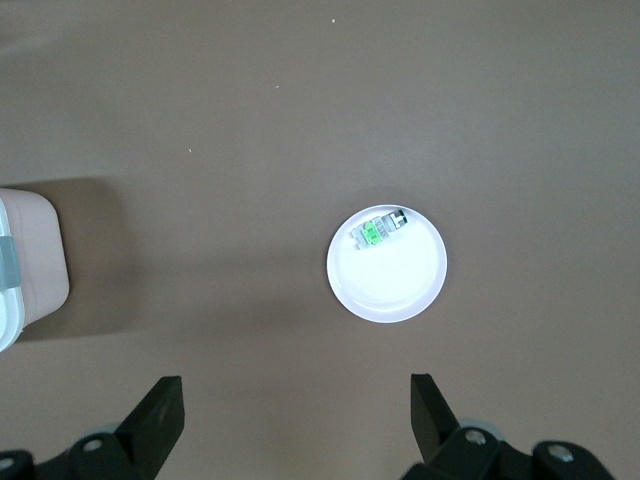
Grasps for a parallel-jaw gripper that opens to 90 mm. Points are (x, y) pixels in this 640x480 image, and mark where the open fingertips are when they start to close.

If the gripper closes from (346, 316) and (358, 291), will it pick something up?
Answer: Yes

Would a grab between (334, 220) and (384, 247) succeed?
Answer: Yes

